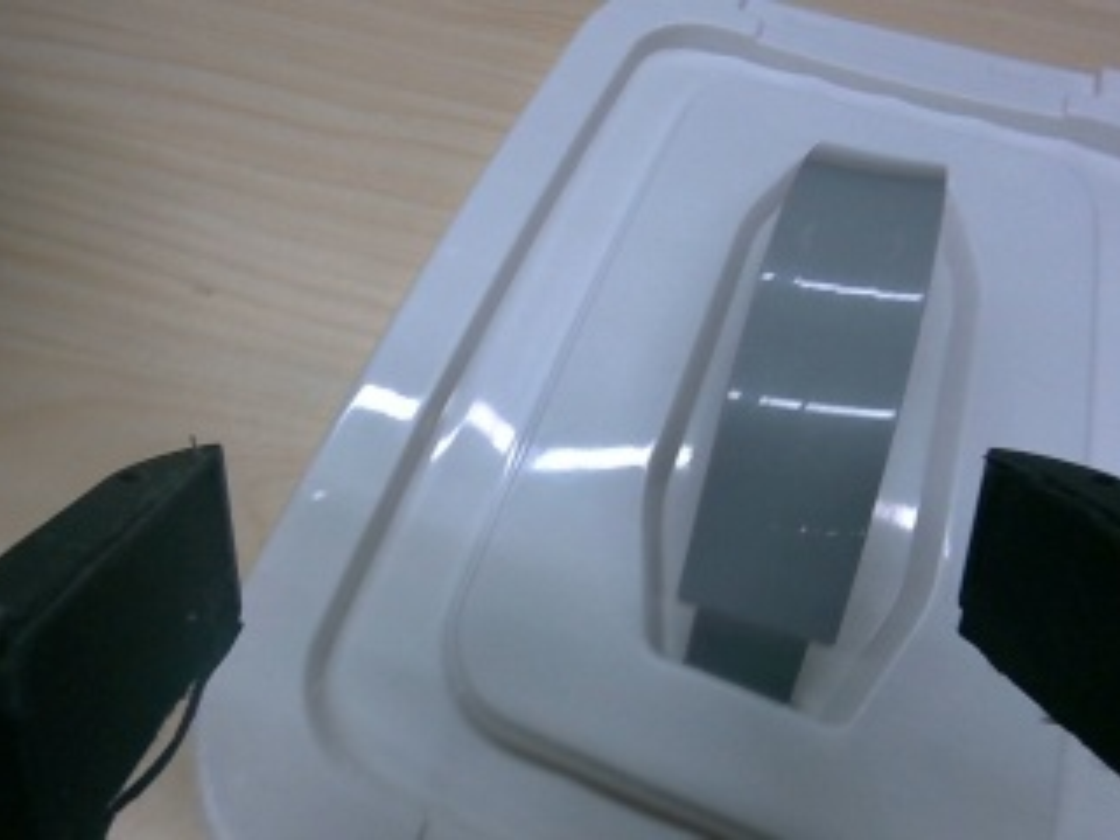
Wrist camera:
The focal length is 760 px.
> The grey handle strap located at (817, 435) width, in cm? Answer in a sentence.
Width-wise, the grey handle strap located at (817, 435) comes in at 2.4cm.
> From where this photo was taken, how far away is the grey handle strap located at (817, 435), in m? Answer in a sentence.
In camera coordinates, the grey handle strap located at (817, 435) has a depth of 0.114m.
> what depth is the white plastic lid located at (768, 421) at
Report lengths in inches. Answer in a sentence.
Seen from the camera, the white plastic lid located at (768, 421) lies at a depth of 4.6in.
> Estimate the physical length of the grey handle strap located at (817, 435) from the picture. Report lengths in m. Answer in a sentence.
The estimate for the length of the grey handle strap located at (817, 435) is 0.094m.
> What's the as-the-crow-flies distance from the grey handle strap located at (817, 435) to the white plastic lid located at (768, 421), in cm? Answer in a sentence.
The grey handle strap located at (817, 435) and the white plastic lid located at (768, 421) are 0.7cm apart.
